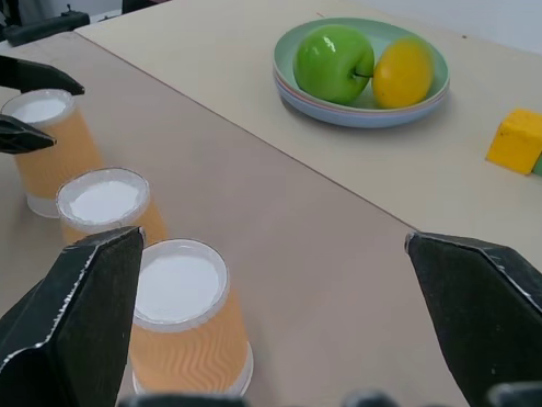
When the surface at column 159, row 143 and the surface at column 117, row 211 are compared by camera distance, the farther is the surface at column 159, row 143.
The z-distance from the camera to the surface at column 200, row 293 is 0.188 m.
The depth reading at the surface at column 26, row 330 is 0.056 m.
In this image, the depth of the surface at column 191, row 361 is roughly 0.193 m.
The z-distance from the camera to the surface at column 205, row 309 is 0.181 m.
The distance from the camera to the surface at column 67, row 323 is 0.059 m.
